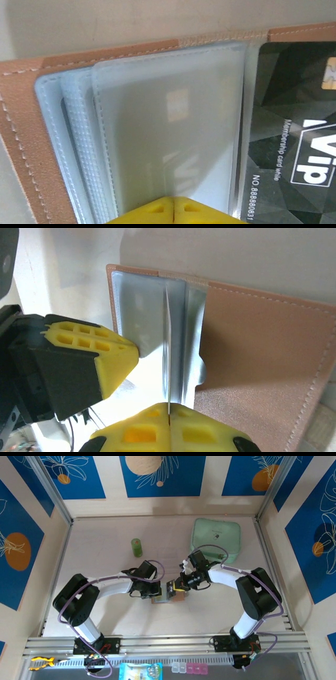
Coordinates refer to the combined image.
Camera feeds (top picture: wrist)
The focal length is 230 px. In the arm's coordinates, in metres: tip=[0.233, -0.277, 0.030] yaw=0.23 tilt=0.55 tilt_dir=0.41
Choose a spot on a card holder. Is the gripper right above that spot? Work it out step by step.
Card holder: pixel (15, 158)
Where the gripper would land: (159, 192)
Error right in the picture ≈ -0.048 m
Error up in the picture ≈ 0.034 m
Picture right, in the arm's axes = (cos(yaw), sin(yaw)) = (cos(0.23), sin(0.23)) = (0.974, 0.228)
Picture up, in the arm's axes = (-sin(yaw), cos(yaw)) = (-0.228, 0.974)
Move = error right · picture right + error up · picture up = -0.048 · (0.974, 0.228) + 0.034 · (-0.228, 0.974) = (-0.055, 0.022) m
Goal = tip + move = (0.233, -0.277) + (-0.055, 0.022) = (0.178, -0.255) m
Distance to move = √((-0.055)² + 0.022²) = 0.059 m
Lined up (within 0.02 m)? 0.059 ≥ 0.02, so no
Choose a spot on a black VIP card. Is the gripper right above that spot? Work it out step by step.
Black VIP card: pixel (301, 134)
Where the gripper would land: (159, 192)
Error right in the picture ≈ 0.048 m
Error up in the picture ≈ 0.028 m
Picture right, in the arm's axes = (cos(yaw), sin(yaw)) = (cos(0.23), sin(0.23)) = (0.974, 0.228)
Picture up, in the arm's axes = (-sin(yaw), cos(yaw)) = (-0.228, 0.974)
Move = error right · picture right + error up · picture up = 0.048 · (0.974, 0.228) + 0.028 · (-0.228, 0.974) = (0.040, 0.038) m
Goal = tip + move = (0.233, -0.277) + (0.040, 0.038) = (0.273, -0.239) m
Distance to move = √(0.040² + 0.038²) = 0.055 m
Lined up (within 0.02 m)? 0.055 ≥ 0.02, so no
